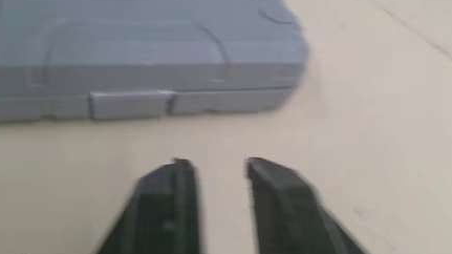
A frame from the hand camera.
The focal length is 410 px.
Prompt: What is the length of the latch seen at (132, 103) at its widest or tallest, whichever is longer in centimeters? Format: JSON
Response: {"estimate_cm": 3.6}

